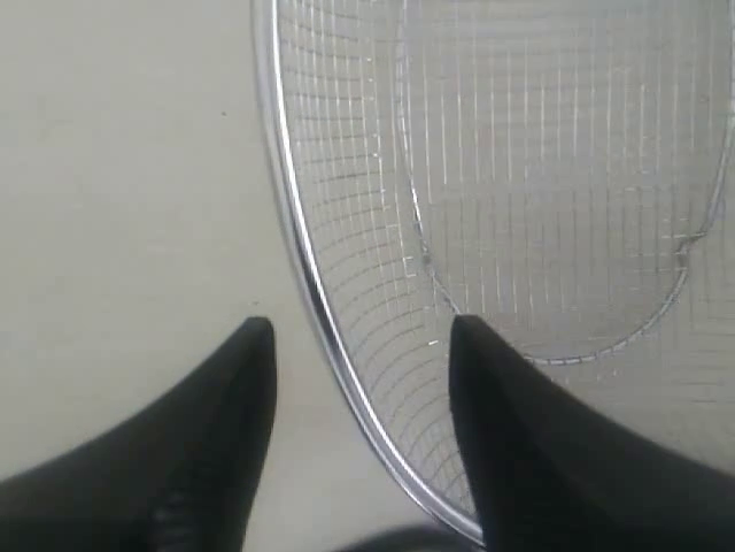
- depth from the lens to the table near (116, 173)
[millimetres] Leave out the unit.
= 209
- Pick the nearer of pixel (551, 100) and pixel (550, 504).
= pixel (550, 504)
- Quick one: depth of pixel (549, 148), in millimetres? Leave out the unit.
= 221
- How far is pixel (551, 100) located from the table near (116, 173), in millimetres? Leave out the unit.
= 166
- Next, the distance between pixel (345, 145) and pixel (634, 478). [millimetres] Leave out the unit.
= 166
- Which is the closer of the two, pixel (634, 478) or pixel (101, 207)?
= pixel (634, 478)
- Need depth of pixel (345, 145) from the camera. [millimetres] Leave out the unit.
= 214
